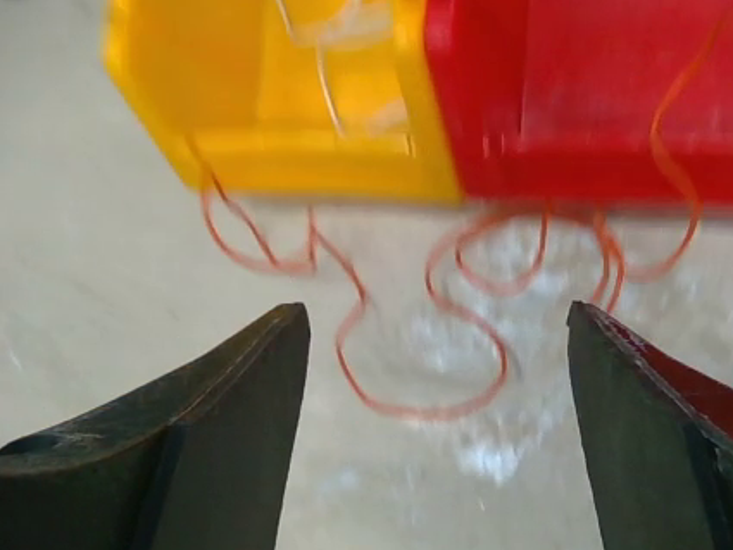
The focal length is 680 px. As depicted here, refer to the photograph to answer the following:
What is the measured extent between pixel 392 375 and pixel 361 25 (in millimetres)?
145

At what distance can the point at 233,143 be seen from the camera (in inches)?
10.24

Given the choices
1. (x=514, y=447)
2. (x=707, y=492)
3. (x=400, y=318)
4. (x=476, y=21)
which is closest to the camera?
(x=707, y=492)

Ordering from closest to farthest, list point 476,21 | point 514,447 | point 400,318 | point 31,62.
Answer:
point 476,21, point 514,447, point 400,318, point 31,62

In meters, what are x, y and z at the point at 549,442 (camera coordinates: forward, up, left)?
(0.251, -0.062, -0.068)

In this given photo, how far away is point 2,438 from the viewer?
0.379 meters

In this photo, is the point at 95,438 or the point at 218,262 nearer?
the point at 95,438

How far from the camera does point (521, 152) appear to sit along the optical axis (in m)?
0.211

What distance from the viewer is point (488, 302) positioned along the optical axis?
261mm

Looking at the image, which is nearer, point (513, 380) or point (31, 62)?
point (513, 380)

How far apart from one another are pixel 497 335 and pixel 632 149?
9.3 centimetres

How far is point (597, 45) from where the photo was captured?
0.239m

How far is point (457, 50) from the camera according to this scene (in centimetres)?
18.9

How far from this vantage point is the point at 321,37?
0.281 meters

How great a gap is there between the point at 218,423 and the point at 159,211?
0.257 metres

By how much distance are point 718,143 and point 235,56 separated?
0.195 m

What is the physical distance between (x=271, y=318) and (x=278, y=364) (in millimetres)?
11

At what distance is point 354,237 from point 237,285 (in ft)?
0.205

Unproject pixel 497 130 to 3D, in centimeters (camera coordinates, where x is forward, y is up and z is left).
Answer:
(22.4, 4.9, -4.4)

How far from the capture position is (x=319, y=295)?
11.60 inches

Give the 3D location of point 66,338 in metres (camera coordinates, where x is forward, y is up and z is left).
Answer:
(0.360, -0.032, 0.150)

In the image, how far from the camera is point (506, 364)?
25.8cm

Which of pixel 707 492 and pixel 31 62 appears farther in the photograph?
pixel 31 62
